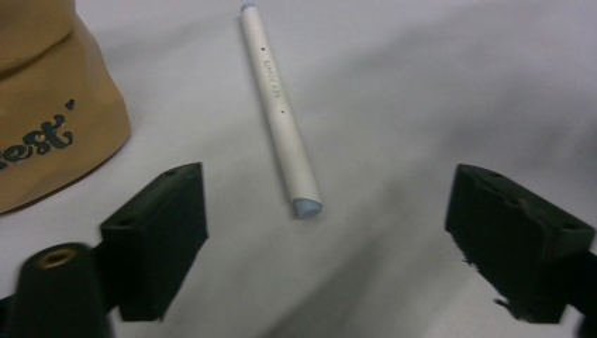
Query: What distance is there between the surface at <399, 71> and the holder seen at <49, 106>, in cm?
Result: 18.1
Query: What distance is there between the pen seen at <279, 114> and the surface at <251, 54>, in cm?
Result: 5.0
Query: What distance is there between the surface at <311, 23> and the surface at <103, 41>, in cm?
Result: 13.0
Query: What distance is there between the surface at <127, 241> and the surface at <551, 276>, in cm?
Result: 8.6
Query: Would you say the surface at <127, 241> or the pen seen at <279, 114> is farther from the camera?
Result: pen seen at <279, 114>
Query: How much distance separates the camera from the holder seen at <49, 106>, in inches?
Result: 3.9
